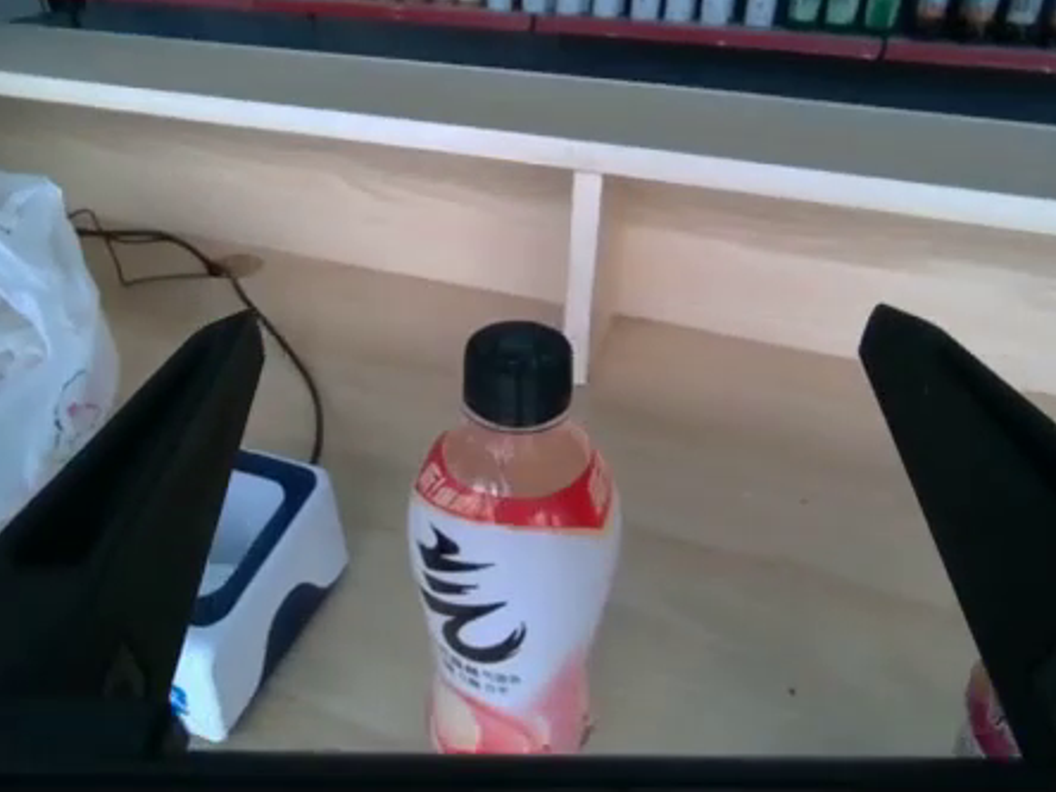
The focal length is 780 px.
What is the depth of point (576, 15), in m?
1.799
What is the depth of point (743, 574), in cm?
41.5
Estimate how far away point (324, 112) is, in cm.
50.6
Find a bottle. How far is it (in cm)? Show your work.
Position in the image: (517, 503)
Edges: (407, 538), (617, 538)
Apparent size = 617 - 407 = 210 px
True size ≈ 6.0 cm
Distance = focal length × true size / apparent size = 780 × 6.0 / 210 = 22.3 cm
